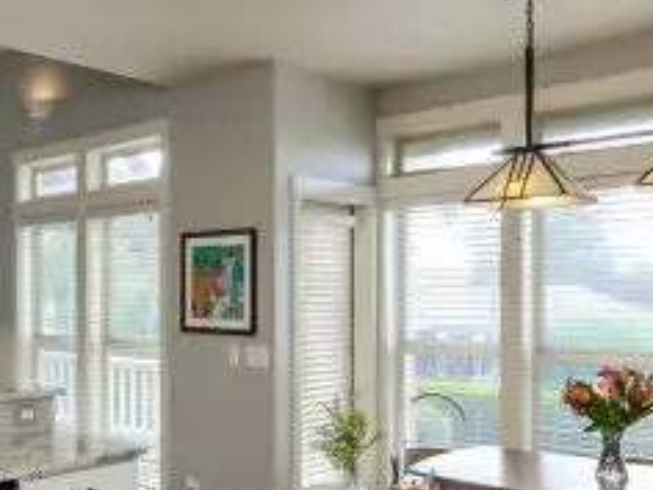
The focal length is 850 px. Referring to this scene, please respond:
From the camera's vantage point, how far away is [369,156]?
18.2ft

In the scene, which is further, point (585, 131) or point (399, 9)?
point (585, 131)

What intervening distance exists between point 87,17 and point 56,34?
0.99 feet

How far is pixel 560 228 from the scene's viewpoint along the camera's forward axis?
4985 mm

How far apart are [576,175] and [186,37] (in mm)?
2162

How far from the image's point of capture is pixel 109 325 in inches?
218

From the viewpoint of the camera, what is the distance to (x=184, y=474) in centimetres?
505

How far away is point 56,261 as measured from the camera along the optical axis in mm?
5873

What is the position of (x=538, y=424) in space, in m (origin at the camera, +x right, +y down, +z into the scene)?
(1.12, 1.00, 4.96)

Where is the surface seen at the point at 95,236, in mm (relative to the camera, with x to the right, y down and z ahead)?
(-1574, -63, 5625)

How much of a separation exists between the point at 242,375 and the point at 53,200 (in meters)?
2.04

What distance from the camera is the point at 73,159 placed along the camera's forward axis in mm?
5764

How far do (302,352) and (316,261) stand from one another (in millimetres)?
566

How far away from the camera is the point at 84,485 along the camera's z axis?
9.70 feet

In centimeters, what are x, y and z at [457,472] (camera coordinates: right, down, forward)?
(54, 98, 378)

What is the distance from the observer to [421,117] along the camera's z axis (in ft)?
17.8

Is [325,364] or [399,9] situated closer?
[399,9]

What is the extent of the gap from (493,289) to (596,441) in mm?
973

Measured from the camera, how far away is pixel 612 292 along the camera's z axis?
189 inches

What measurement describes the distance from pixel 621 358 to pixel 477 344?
29.9 inches
